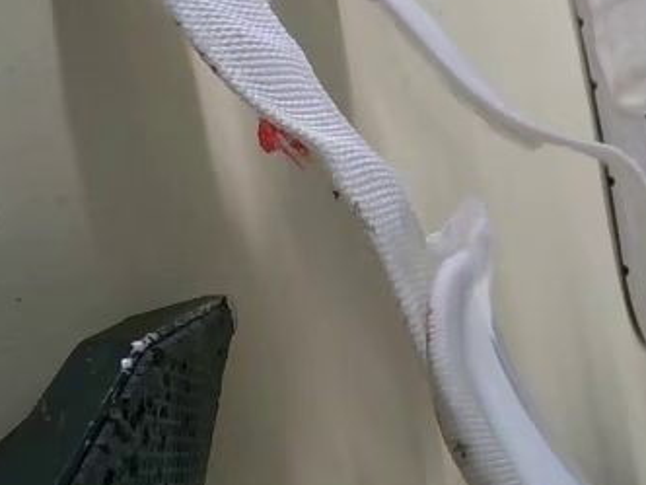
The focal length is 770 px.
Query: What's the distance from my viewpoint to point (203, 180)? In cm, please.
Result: 11.6 centimeters from the camera.
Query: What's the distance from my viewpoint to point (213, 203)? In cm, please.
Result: 11.7 centimeters from the camera.
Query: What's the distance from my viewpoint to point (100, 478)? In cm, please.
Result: 6.6 centimeters from the camera.
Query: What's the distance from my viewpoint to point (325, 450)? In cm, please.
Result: 12.3 centimeters from the camera.
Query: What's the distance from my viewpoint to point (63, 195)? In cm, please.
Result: 9.9 centimeters from the camera.
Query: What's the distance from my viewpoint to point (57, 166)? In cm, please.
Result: 9.9 centimeters from the camera.
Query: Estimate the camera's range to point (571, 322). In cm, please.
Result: The camera is 24.7 centimeters from point (571, 322).
